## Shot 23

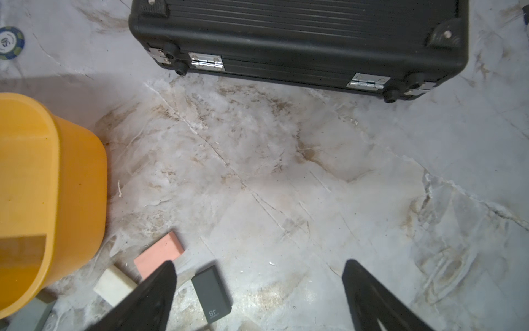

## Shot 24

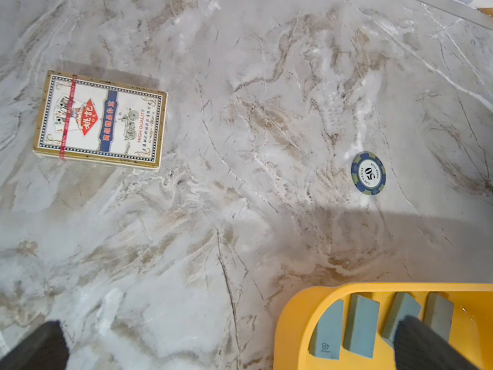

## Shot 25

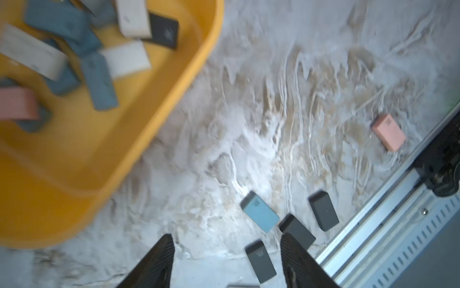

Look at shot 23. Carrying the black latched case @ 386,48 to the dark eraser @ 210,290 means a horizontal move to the left in the frame.
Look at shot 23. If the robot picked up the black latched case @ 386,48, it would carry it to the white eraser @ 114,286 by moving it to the left in the frame.
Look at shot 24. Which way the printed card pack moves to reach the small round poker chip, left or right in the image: right.
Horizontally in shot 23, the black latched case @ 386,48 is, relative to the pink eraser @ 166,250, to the right.
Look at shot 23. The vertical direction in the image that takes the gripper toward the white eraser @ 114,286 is down.
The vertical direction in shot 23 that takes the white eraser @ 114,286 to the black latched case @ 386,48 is up.
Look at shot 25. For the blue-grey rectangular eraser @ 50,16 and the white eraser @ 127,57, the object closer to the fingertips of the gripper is the white eraser.
